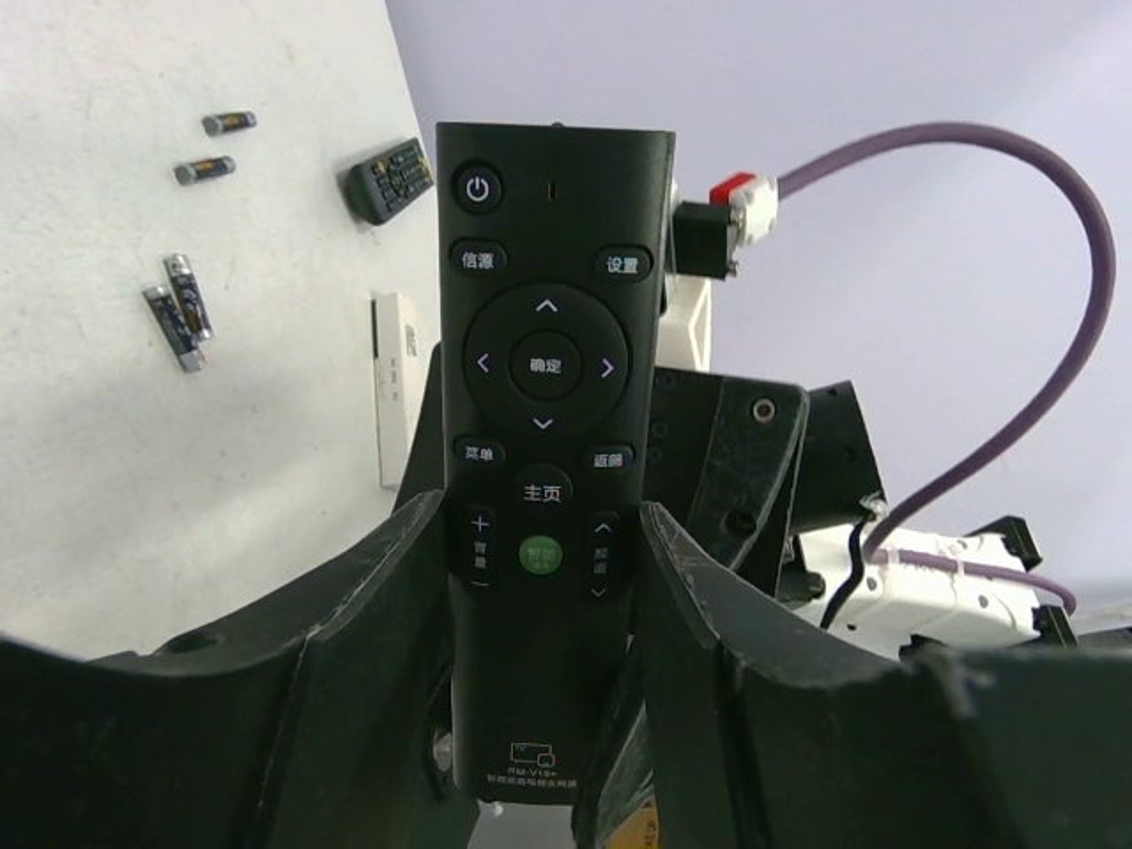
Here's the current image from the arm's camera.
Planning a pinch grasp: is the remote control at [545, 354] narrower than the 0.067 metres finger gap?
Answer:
Yep.
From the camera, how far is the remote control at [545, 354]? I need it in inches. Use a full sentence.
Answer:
The remote control at [545, 354] appears at a camera distance of 5.0 inches.
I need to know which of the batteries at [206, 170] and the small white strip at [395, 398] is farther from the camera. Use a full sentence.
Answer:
Ranking the batteries at [206, 170] and the small white strip at [395, 398] by depth, the farther comes out as the small white strip.
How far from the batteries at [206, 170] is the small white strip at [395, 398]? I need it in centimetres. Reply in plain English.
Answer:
Straight-line distance, the small white strip at [395, 398] to the batteries at [206, 170]: 19.7 centimetres.
